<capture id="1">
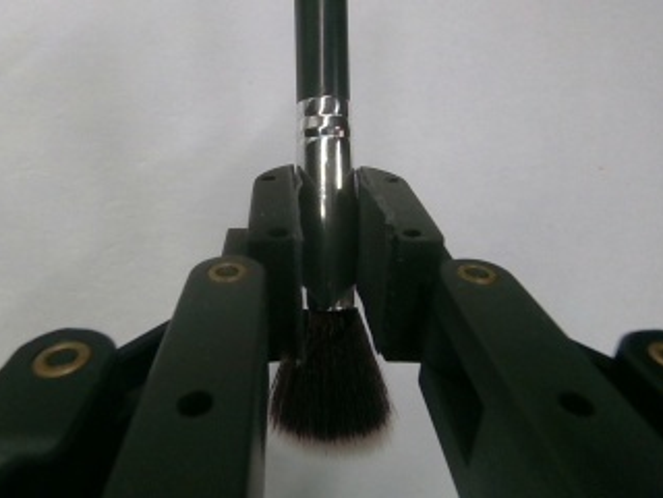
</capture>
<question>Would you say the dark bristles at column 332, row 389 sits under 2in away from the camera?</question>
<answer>No</answer>
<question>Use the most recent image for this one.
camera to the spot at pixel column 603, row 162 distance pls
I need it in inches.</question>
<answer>Approx. 7.9in</answer>
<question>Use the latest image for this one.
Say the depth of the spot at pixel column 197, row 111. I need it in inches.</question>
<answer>Approx. 6.6in</answer>
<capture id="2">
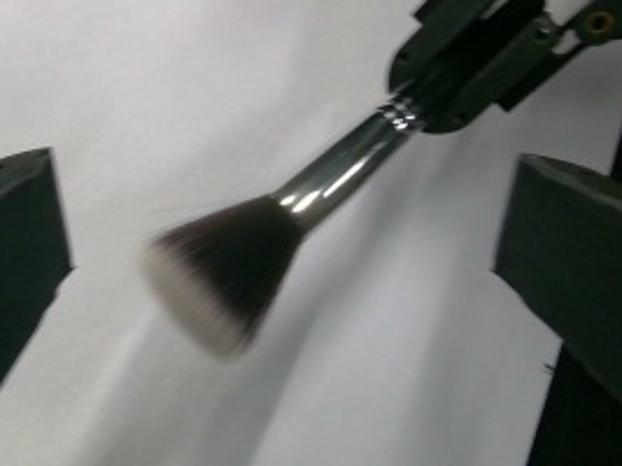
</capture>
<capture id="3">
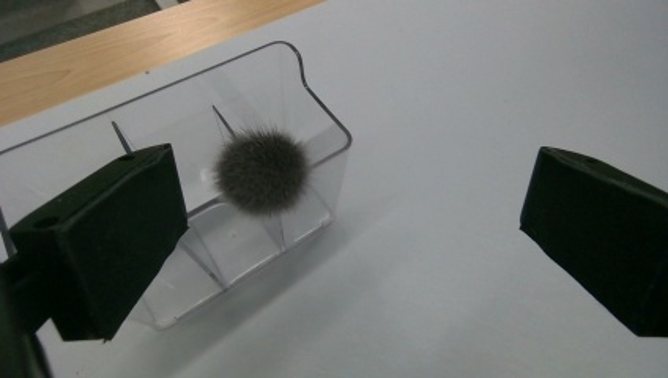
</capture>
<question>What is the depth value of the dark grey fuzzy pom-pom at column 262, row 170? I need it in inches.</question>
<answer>Approx. 3.8in</answer>
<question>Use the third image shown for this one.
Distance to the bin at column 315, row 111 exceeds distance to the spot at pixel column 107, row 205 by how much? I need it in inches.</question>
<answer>Approx. 4.1in</answer>
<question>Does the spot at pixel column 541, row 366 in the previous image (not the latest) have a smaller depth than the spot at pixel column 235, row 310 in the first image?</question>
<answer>No</answer>
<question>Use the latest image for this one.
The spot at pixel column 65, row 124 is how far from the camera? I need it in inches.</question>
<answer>Approx. 9.9in</answer>
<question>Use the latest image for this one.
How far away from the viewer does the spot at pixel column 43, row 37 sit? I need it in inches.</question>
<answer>Approx. 46.7in</answer>
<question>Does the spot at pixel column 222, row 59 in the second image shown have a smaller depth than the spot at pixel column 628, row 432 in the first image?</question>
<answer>No</answer>
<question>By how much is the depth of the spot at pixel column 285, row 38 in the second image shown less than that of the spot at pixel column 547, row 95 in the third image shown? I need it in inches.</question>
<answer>4.0in</answer>
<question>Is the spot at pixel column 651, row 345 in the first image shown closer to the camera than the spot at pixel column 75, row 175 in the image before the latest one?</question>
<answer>Yes</answer>
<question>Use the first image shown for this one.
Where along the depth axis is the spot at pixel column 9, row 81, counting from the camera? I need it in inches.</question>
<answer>Approx. 6.1in</answer>
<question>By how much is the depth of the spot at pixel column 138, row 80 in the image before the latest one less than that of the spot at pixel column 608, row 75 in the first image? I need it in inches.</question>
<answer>1.5in</answer>
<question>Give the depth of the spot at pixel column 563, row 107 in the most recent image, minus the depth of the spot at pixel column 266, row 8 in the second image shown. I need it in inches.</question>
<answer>3.7in</answer>
